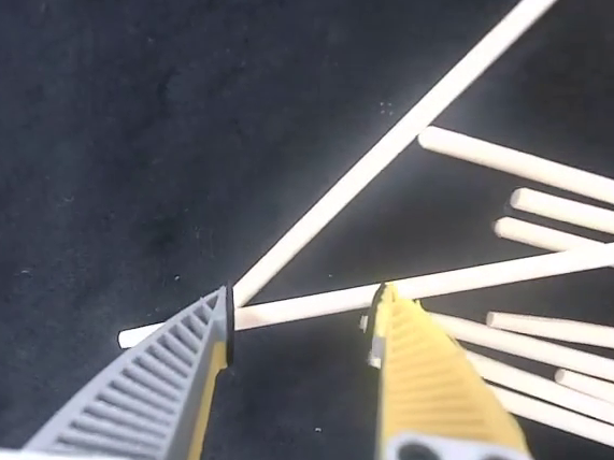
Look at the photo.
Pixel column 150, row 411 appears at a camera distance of 9 centimetres.
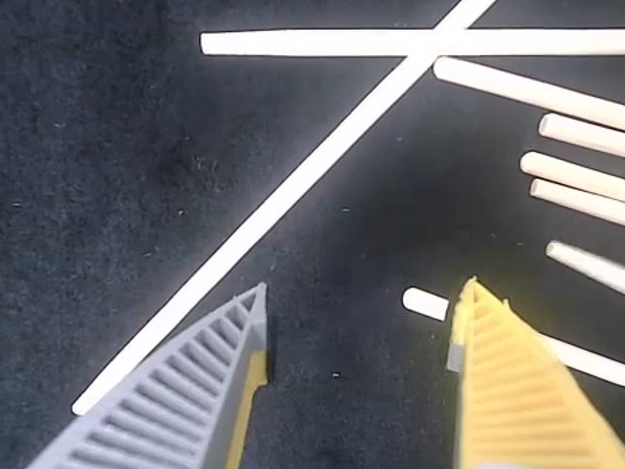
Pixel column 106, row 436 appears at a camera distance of 9 centimetres.
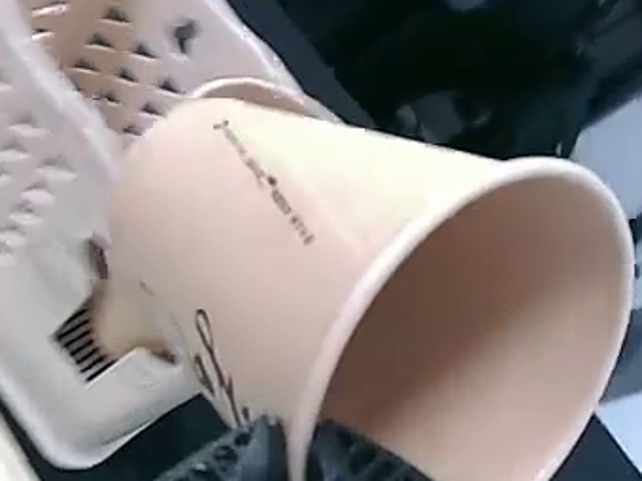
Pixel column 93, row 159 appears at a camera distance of 25 centimetres.
